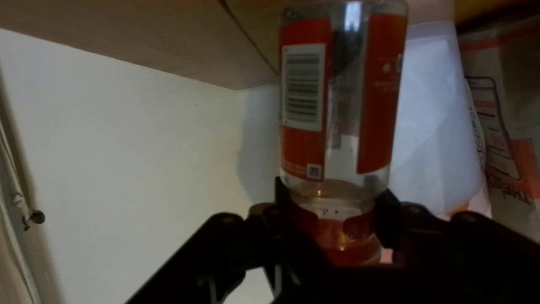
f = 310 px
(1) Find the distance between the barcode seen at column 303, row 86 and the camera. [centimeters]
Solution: It's roughly 12.8 cm from the lens.
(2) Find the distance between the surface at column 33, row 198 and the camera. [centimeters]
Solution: It's roughly 55.3 cm from the lens.
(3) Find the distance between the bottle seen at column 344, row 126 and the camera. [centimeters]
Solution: It's roughly 12.8 cm from the lens.
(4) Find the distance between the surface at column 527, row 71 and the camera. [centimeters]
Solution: It's roughly 25.0 cm from the lens.
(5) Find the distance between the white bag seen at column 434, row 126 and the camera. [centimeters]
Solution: It's roughly 26.0 cm from the lens.
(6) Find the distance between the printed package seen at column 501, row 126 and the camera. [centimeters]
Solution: It's roughly 27.8 cm from the lens.
